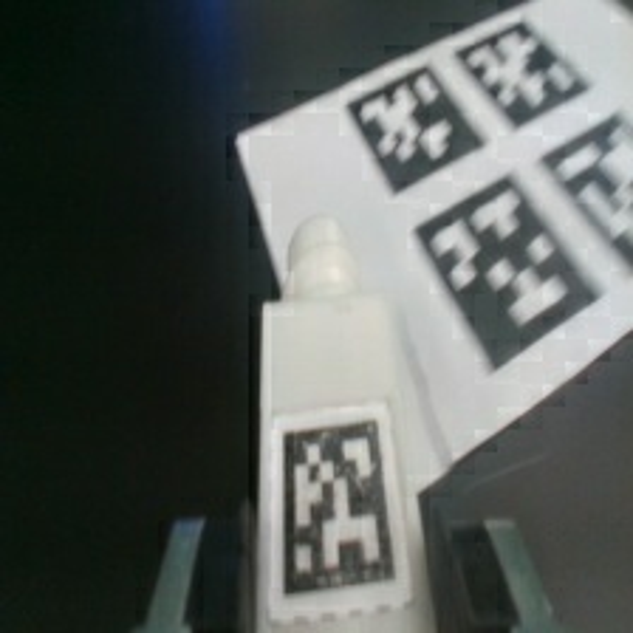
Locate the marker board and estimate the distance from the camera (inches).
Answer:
[453, 199], 7 inches
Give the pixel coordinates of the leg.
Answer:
no leg visible
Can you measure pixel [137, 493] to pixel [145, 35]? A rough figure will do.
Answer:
about 7 inches
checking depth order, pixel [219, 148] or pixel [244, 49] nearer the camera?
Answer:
pixel [219, 148]
